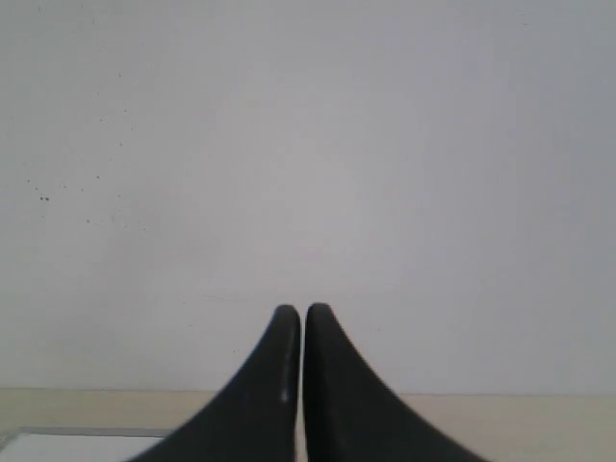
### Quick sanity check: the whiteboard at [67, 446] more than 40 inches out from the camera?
Nope

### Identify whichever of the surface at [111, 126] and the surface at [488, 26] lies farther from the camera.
Checking the surface at [111, 126] against the surface at [488, 26], the farther from the camera turns out to be the surface at [111, 126].

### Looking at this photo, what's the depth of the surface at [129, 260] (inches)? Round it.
The surface at [129, 260] sits 28 inches from the camera.

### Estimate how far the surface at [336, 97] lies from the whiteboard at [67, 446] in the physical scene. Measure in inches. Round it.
The distance separating the whiteboard at [67, 446] and the surface at [336, 97] is roughly 23 inches.

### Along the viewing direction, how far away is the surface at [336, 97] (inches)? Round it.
The surface at [336, 97] lies at roughly 24 inches from the camera.

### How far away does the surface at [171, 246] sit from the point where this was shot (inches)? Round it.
From the viewpoint of this photo, the surface at [171, 246] is 28 inches away.

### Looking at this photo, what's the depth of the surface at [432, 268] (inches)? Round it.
The range from the camera to the surface at [432, 268] is 26 inches.

